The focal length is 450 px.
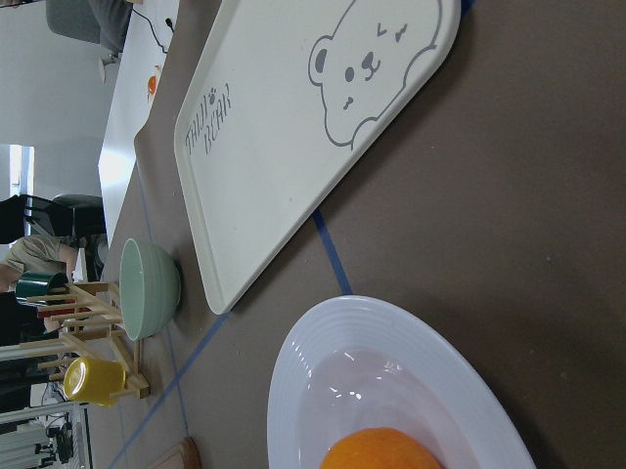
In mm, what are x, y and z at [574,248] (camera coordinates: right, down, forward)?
(109, 7, 188)

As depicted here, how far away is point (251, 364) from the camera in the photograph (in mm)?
433

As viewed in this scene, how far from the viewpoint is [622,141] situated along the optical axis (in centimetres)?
17.3

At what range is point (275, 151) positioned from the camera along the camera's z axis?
15.26 inches

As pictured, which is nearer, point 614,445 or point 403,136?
point 614,445

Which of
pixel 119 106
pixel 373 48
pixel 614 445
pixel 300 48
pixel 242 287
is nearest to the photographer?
pixel 614 445

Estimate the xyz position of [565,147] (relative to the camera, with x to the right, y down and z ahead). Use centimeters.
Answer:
(10.7, -3.7, 19.1)

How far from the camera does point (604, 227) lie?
0.179 meters

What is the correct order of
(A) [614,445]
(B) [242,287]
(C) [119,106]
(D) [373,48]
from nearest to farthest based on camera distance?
1. (A) [614,445]
2. (D) [373,48]
3. (B) [242,287]
4. (C) [119,106]

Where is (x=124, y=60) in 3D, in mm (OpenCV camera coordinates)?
(-545, -501, 1303)

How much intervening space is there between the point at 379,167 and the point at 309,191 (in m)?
0.075

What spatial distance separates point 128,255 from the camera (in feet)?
2.032

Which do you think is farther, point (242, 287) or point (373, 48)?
point (242, 287)

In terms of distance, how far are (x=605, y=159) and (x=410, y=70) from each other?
119 millimetres

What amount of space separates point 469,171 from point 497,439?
0.125 m

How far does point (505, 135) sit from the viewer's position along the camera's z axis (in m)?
0.214

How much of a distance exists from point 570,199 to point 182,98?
0.511m

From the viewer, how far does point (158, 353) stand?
2.231 feet

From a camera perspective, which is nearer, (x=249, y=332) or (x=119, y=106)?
(x=249, y=332)

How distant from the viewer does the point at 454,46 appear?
0.238 meters

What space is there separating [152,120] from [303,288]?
0.477 meters

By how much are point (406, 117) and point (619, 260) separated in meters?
0.137

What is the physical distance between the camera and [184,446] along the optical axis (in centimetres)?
56.1
